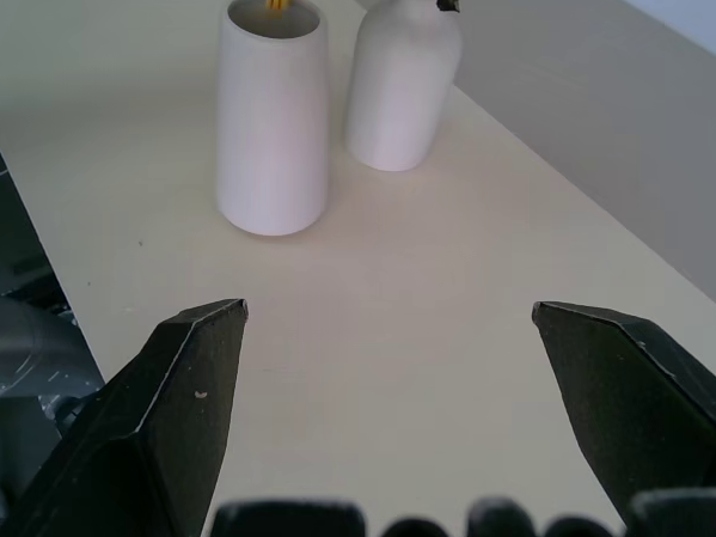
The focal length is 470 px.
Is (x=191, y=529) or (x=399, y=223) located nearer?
(x=191, y=529)

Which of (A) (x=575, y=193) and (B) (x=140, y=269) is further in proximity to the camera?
(A) (x=575, y=193)

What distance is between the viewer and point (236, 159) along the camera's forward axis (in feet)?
0.958

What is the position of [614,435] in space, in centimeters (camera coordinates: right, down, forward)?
(4.2, 2.7, 7.6)

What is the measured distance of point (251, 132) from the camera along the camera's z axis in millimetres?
273

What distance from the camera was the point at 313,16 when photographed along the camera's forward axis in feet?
0.841

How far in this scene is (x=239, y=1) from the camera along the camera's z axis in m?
0.255

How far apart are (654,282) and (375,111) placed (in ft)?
0.878

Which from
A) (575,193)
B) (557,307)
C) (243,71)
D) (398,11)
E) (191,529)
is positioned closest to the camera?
(191,529)

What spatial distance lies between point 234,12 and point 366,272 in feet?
0.591

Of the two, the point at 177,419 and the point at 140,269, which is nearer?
the point at 177,419

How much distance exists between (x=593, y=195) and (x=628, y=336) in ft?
1.370

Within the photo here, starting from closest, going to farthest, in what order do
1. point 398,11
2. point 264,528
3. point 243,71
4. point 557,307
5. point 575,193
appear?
1. point 264,528
2. point 557,307
3. point 243,71
4. point 398,11
5. point 575,193

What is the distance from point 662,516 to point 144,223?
0.334 meters

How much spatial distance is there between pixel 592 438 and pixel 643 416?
15 millimetres

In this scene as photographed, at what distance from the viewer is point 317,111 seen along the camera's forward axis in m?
0.281

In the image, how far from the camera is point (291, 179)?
0.996 feet

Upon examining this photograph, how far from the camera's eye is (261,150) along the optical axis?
0.281 m

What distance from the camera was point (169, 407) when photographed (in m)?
0.063

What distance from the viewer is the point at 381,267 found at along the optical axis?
0.342 m

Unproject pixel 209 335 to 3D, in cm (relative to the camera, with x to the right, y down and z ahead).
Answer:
(-2.5, 1.1, 8.1)

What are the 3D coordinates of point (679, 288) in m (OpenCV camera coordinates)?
(0.267, 0.017, 0.392)
